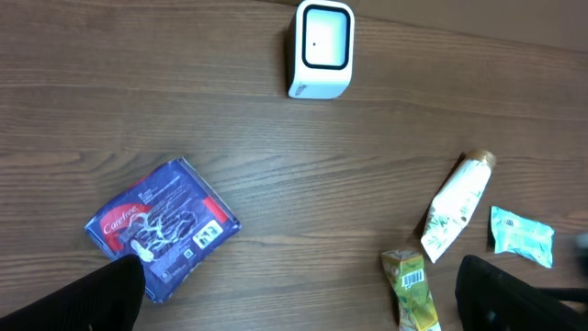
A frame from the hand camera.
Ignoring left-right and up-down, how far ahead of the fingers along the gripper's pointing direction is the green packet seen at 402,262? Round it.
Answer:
Still 0.26 meters.
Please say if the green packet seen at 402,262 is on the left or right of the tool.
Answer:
For the green packet seen at 402,262, it's right.
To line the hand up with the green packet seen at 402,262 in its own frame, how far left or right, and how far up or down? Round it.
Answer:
You'd move 0.16 meters to the right and 0.24 meters down.
